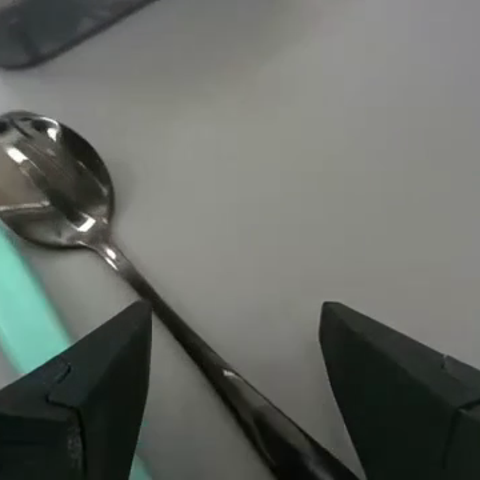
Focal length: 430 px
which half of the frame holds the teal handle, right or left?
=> Left
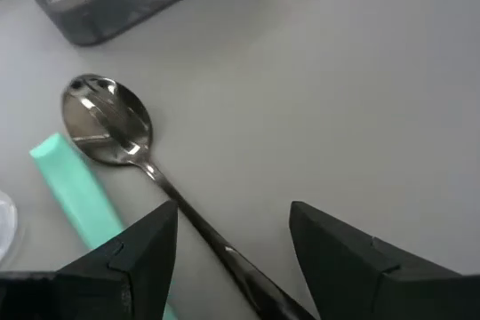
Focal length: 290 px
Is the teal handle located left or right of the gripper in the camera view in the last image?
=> Left
